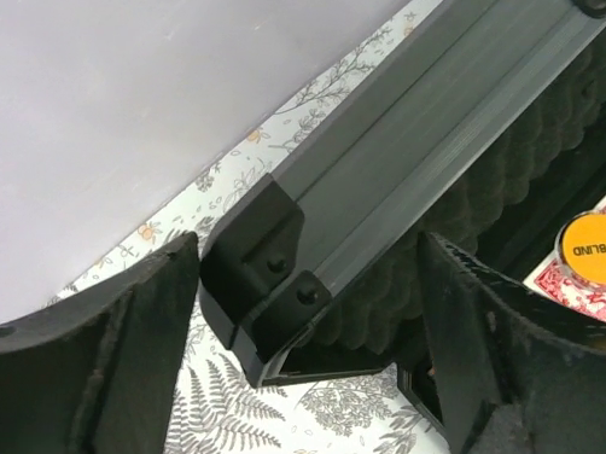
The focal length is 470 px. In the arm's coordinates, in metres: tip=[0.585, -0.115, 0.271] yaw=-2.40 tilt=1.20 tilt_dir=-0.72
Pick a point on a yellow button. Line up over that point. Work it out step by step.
Yellow button: pixel (600, 244)
Where the gripper would land: (307, 244)
Gap right in the picture ≈ 0.146 m
Gap up in the picture ≈ 0.032 m
Picture right, in the arm's axes = (cos(yaw), sin(yaw)) = (cos(-2.40), sin(-2.40)) = (-0.737, -0.675)
Picture up, in the arm's axes = (-sin(yaw), cos(yaw)) = (0.675, -0.737)
Move = gap right × picture right + gap up × picture up = 0.146 × (-0.737, -0.675) + 0.032 × (0.675, -0.737) = (-0.086, -0.122) m
New position = tip + move = (0.585, -0.115) + (-0.086, -0.122) = (0.499, -0.237) m
Distance to move = √((-0.086)² + (-0.122)²) = 0.149 m
Already lined up (within 0.02 m)? 0.149 ≥ 0.02, so no
